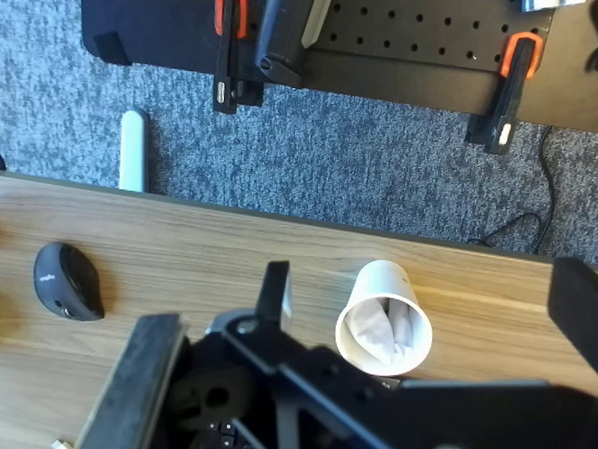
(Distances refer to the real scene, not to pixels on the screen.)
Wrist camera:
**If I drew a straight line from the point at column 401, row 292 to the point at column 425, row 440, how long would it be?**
approx. 37.5 cm

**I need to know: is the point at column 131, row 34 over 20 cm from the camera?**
yes

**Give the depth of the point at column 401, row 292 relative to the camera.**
approx. 43.6 cm

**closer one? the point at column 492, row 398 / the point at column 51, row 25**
the point at column 492, row 398

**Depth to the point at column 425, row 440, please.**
approx. 7.0 cm

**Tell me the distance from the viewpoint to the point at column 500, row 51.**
approx. 42.1 cm

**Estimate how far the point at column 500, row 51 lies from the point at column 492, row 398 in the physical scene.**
approx. 40.8 cm

